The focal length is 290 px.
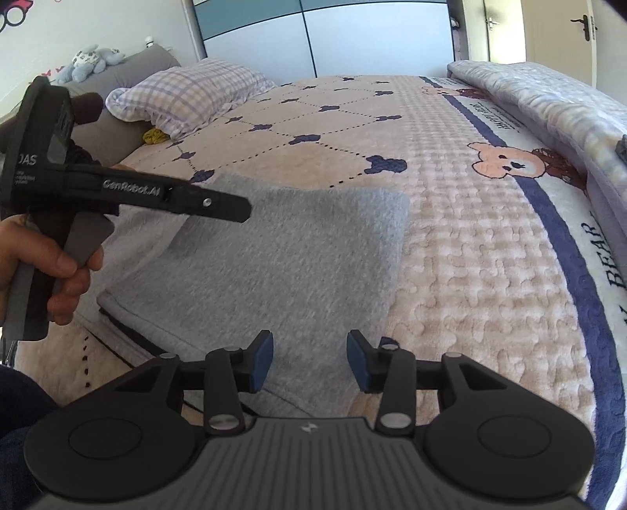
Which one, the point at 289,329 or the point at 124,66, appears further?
the point at 124,66

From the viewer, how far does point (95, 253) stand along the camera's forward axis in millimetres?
169

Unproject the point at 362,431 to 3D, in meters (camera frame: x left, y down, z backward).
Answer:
(-0.011, 0.034, -0.053)

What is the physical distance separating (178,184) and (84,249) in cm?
9.4

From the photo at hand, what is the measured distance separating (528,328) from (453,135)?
1.292ft

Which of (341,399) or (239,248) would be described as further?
(239,248)

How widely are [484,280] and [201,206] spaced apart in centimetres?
21.0

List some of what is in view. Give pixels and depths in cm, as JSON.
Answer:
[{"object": "grey garment", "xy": [274, 255], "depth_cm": 24.9}, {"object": "bed", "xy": [470, 275], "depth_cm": 20.8}]

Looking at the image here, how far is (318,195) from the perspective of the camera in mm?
281

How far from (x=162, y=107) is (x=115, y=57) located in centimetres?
44.4

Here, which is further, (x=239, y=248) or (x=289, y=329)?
(x=239, y=248)

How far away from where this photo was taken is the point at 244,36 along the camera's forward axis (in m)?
1.426

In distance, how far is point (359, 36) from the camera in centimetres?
131.3

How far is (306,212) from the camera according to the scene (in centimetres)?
27.5

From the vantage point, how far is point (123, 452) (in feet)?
0.129

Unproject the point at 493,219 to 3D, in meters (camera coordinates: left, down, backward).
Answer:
(-0.186, -0.046, -0.248)

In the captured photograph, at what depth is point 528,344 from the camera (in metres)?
0.150

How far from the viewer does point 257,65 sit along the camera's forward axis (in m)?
1.562
